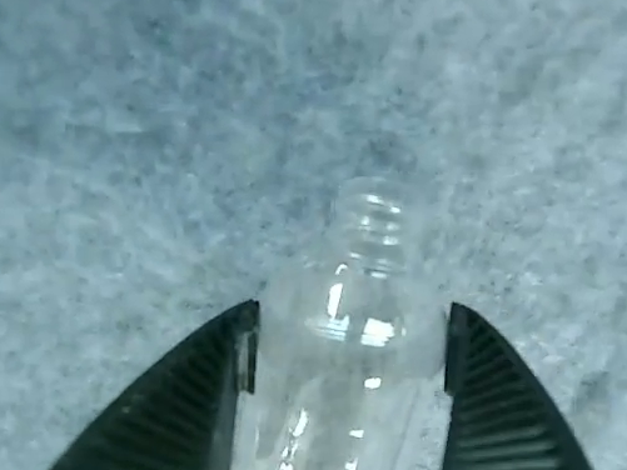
foreground pick, the spot at pixel (20,401) vs the spot at pixel (519,201):
The spot at pixel (519,201).
depth to the spot at pixel (153,5):
11.3 cm.
lens-to-spot at pixel (83,140) distance:
12.8 cm.
distance camera to the spot at pixel (590,43):
10.9 cm.
distance the spot at pixel (83,140) to the spot at pixel (519,201):
9.9 cm.
